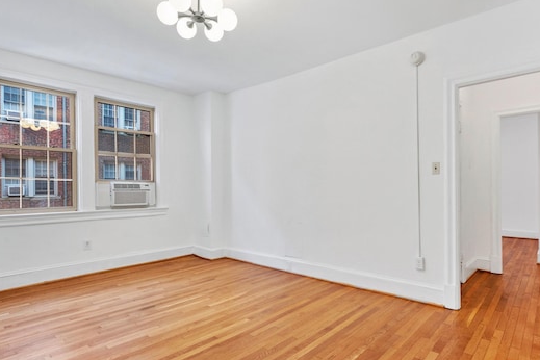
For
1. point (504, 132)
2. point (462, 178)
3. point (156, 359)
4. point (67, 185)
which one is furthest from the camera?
point (504, 132)

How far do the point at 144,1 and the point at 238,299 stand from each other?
281 centimetres

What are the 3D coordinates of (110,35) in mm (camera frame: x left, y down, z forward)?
(1586, -1446, 3293)

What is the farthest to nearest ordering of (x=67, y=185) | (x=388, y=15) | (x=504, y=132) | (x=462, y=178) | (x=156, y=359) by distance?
(x=504, y=132) → (x=67, y=185) → (x=462, y=178) → (x=388, y=15) → (x=156, y=359)

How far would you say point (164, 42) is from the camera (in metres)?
3.40

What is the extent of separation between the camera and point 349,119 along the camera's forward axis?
3.58 meters

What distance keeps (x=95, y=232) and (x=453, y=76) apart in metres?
4.63

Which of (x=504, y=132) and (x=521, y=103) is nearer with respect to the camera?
(x=521, y=103)

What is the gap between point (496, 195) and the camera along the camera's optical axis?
3.86 metres

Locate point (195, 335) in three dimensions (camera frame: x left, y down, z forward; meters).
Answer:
(0.57, 1.19, 2.42)

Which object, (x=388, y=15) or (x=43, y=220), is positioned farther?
(x=43, y=220)

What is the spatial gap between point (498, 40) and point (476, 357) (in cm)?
251

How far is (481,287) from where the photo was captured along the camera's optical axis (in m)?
3.27

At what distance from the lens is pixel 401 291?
307cm

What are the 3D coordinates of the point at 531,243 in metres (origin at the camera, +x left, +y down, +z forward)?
(-5.07, 1.24, 5.67)

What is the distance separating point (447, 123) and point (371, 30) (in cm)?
116

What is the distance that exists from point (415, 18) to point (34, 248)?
4.79 meters

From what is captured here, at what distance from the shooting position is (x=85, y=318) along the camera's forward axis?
2.81m

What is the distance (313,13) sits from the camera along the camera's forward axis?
2.75 meters

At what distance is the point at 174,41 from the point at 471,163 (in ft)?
12.7

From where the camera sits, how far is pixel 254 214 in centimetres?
472

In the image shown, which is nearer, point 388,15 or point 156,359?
point 156,359

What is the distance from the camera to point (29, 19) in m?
3.03
